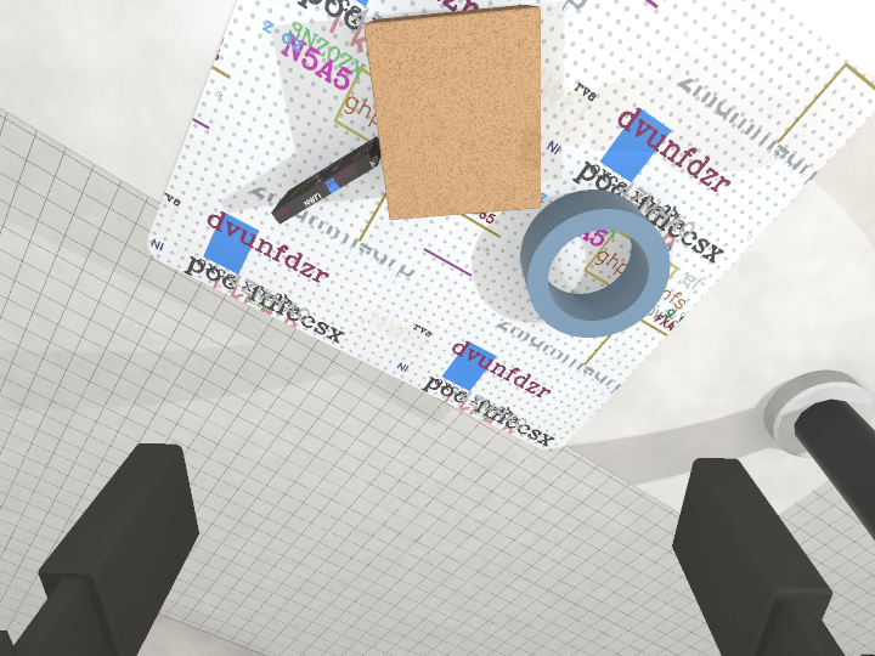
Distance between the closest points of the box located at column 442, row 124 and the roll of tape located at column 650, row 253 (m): 0.029
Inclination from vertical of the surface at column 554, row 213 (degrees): 0
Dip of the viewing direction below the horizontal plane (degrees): 60
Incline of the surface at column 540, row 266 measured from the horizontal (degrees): 0
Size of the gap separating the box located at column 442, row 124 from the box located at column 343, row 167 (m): 0.006
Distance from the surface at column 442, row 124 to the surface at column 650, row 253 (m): 0.185
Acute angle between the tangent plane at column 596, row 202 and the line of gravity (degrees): 0
